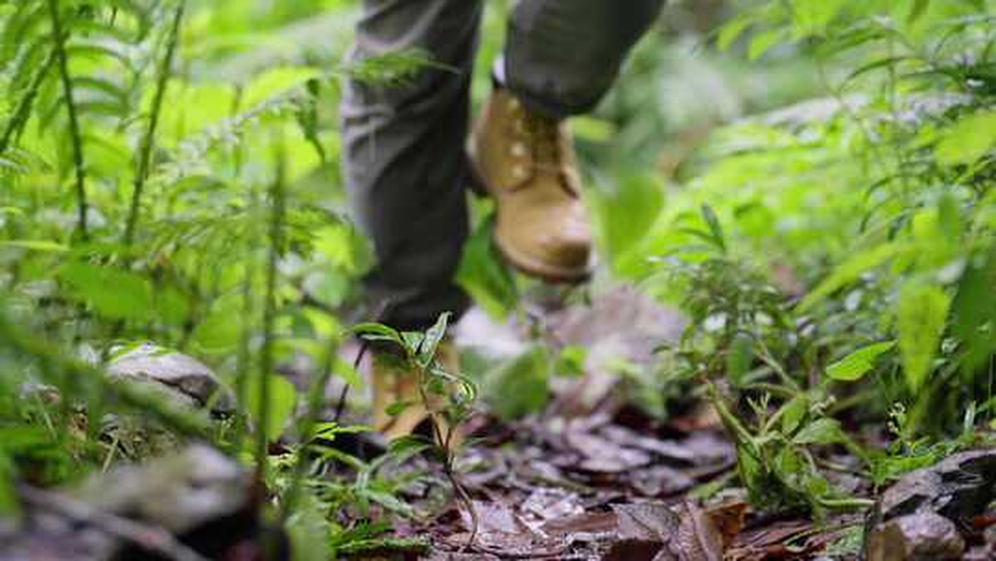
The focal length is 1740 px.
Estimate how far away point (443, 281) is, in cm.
222.0
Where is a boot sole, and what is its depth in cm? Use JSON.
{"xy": [515, 253], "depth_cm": 222.1}
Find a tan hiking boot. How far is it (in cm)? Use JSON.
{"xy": [532, 190], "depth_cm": 224.2}
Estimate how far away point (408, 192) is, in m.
2.137
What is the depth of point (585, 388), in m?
2.479
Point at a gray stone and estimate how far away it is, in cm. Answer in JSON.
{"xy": [174, 377], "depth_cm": 161.0}
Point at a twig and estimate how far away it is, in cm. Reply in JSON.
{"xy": [450, 465], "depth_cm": 145.5}
